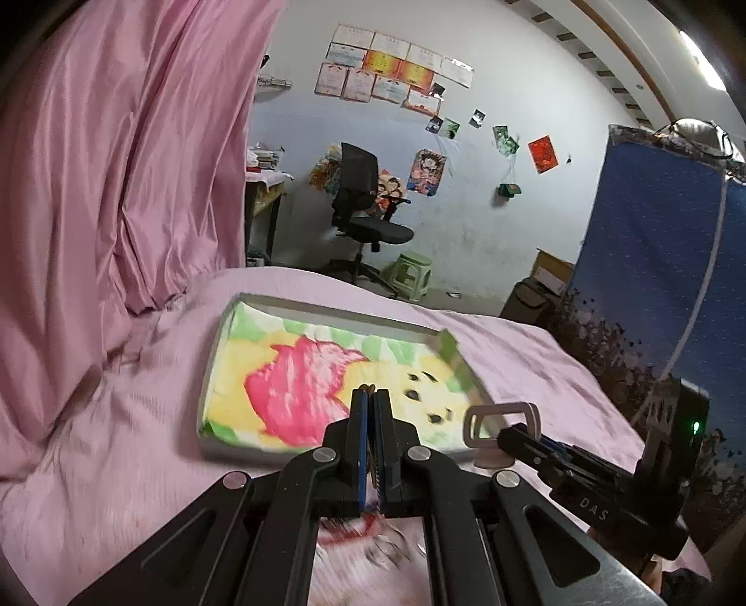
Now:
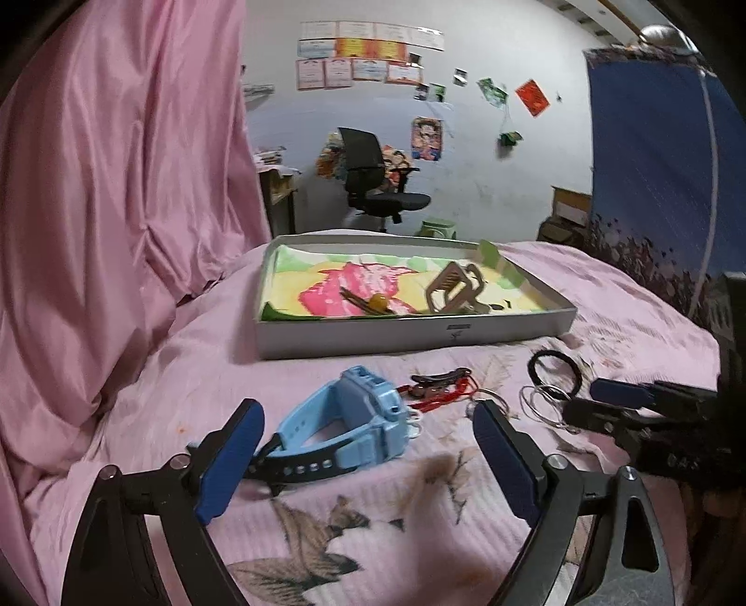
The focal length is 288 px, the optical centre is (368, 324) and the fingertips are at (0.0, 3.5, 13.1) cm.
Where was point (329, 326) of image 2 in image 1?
[261, 455]
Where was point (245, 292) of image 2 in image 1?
[196, 356]
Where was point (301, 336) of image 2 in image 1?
[237, 453]
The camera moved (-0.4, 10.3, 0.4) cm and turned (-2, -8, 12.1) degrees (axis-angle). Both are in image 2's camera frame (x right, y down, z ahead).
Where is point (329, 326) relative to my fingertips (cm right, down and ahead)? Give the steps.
Same point in image 1: (261, 455)
Lens distortion: too large to triangulate
Estimated depth: about 20.6 cm
Right of the camera = (x - centre x) * depth / focal length = (329 - 368) * 20.6 / 288 = -2.8 cm
Down from the camera = (y - centre y) * depth / focal length = (326 - 324) * 20.6 / 288 = 0.1 cm
From the fingertips = (right, down, depth) - fingertips = (-2.8, 0.1, 20.6) - (0.0, 3.5, 13.1) = (-2.8, -3.4, 7.5) cm
Would the fingertips close on that exact spot? no
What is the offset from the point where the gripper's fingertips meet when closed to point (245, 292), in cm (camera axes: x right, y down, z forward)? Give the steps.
Same point in image 1: (196, 356)
Lens distortion: too large to triangulate
Estimated depth: about 31.8 cm
Right of the camera: about -14.7 cm
Down from the camera: about -3.9 cm
From the fingertips = (right, down, depth) - fingertips = (-14.7, -3.9, 31.8) - (0.0, 3.5, 13.1) = (-14.7, -7.4, 18.7) cm
Would the fingertips close on that exact spot? no
